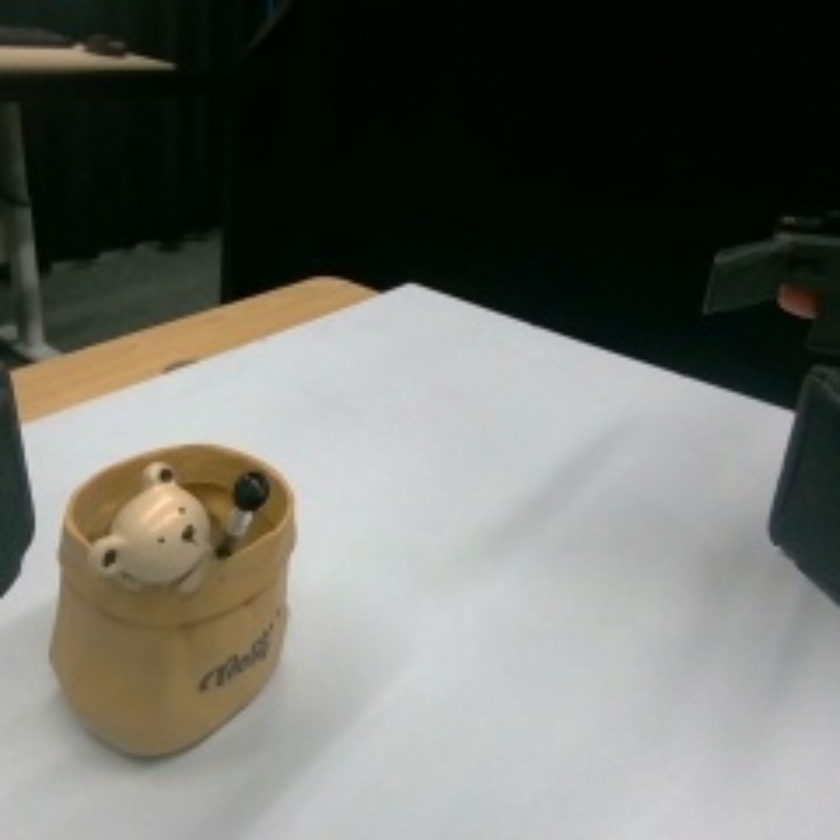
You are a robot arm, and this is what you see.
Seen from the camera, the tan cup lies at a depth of 234 mm.
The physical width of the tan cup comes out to 76 mm.
